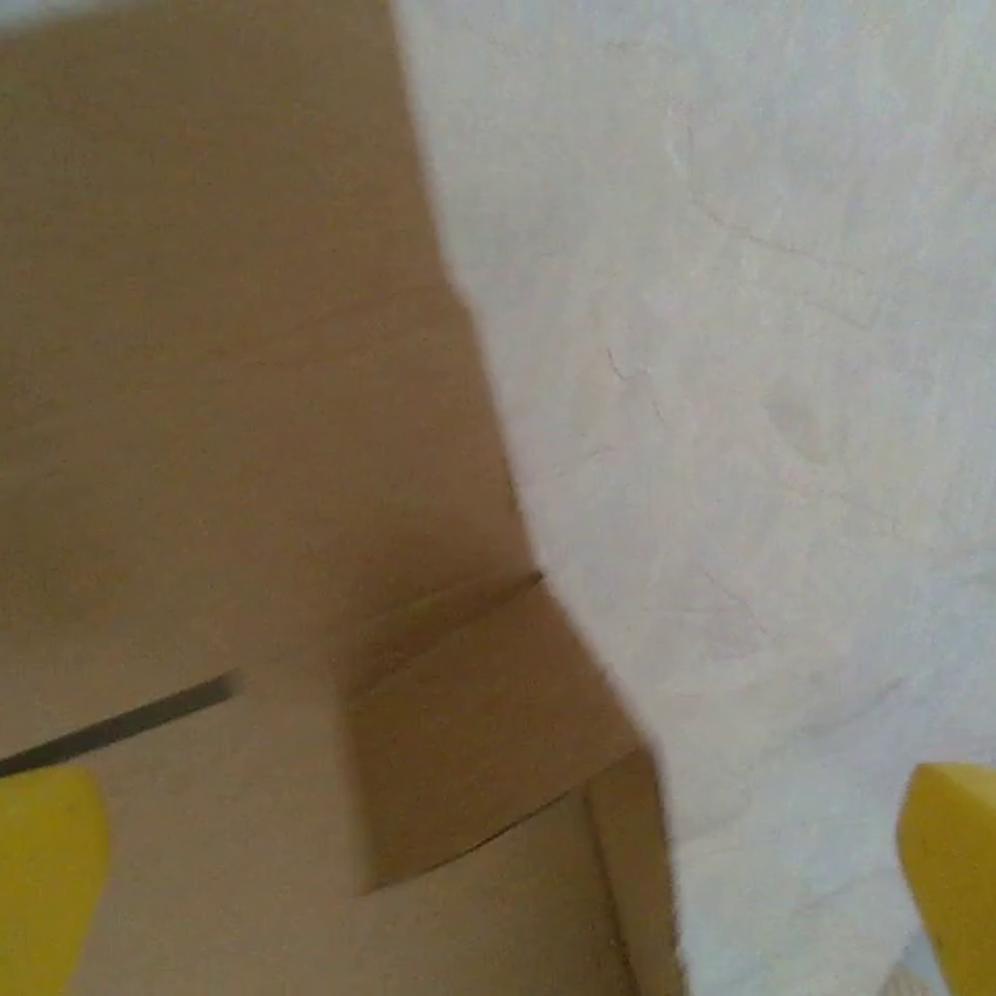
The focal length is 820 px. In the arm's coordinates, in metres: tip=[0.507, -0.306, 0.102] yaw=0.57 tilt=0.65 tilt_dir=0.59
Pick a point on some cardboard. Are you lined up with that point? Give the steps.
Cardboard: at (171, 440)
Going straight down, the gripper lands at: (253, 563)
Offset right in the picture ≈ -0.010 m
Offset up in the picture ≈ 0.027 m
Picture right, in the arm's axes = (cos(yaw), sin(yaw)) = (cos(0.57), sin(0.57)) = (0.842, 0.540)
Picture up, in the arm's axes = (-sin(yaw), cos(yaw)) = (-0.540, 0.842)
Move = offset right * picture right + offset up * picture up = -0.010 * (0.842, 0.540) + 0.027 * (-0.540, 0.842) = (-0.023, 0.017) m
Target = tip + move = (0.507, -0.306) + (-0.023, 0.017) = (0.484, -0.289) m
Distance to move = sqrt((-0.023)^2 + 0.017^2) = 0.029 m
Lined up (within 0.02 m)? 0.029 >= 0.02, so no
